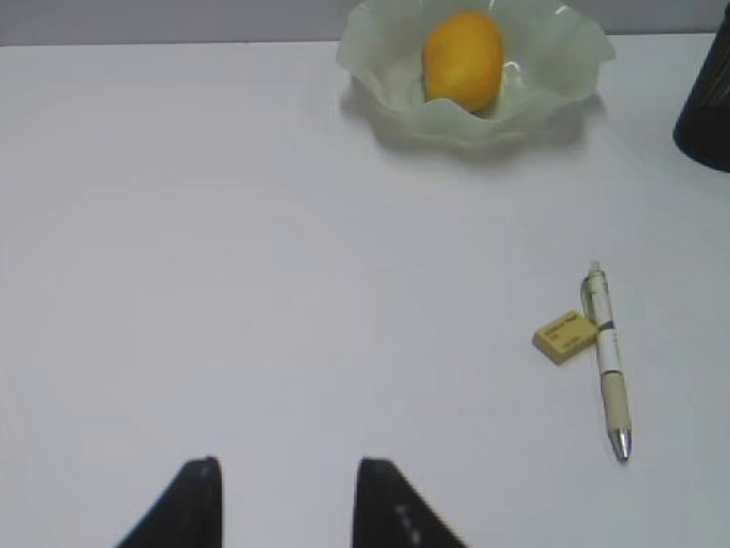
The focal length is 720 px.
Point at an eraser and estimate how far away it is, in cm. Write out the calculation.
Location: (569, 335)
Edges: (542, 351), (587, 322)
Apparent size = sqrt((587 - 542)^2 + (351 - 322)^2) = 54 px
Real size ≈ 3.3 cm
Distance = focal length * real size / apparent size = 720 * 3.3 / 54 = 44.0 cm
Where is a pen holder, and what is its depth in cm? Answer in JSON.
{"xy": [708, 122], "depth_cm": 52.9}
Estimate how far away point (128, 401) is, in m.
0.422
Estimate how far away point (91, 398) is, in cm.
42.4
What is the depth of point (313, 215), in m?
0.525
